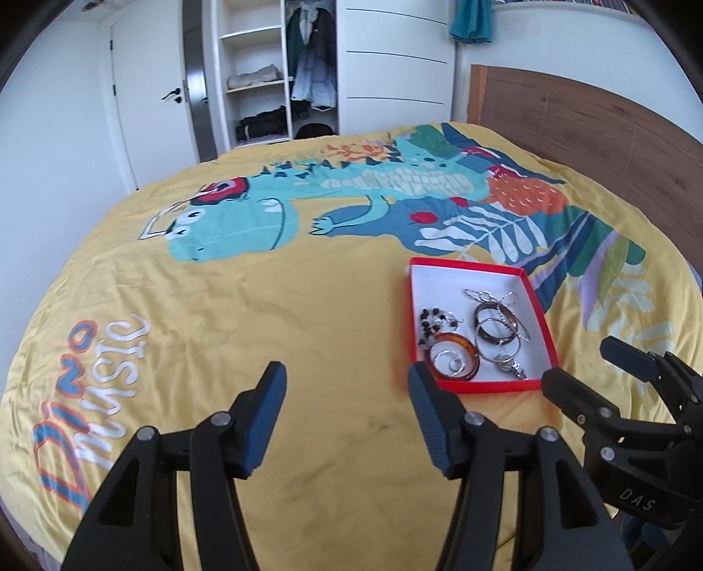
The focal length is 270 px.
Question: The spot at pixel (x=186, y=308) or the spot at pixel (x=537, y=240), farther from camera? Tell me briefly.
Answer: The spot at pixel (x=537, y=240) is more distant.

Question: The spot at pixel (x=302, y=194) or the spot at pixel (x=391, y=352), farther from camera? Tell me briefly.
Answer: The spot at pixel (x=302, y=194) is more distant.

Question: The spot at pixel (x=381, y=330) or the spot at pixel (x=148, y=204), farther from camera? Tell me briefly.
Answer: The spot at pixel (x=148, y=204) is more distant.

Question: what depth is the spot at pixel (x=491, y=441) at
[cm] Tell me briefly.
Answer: It's about 6.3 cm away.

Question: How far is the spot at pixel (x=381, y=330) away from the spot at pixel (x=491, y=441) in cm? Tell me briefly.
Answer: My estimate is 29.5 cm.

